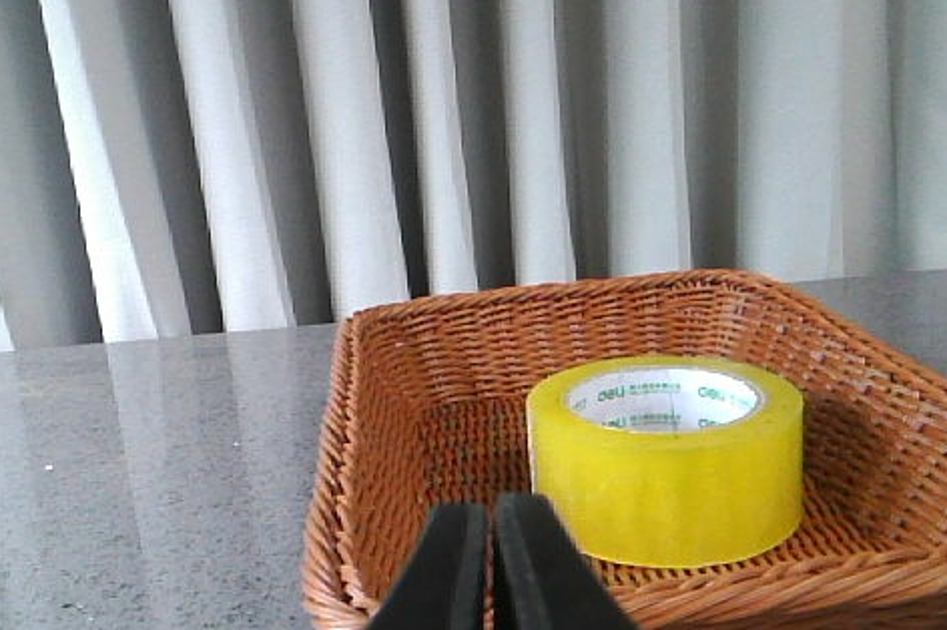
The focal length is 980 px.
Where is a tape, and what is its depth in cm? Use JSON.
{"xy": [669, 460], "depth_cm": 35.3}
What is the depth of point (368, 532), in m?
0.324
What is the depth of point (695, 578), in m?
0.253
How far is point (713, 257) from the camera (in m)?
0.834
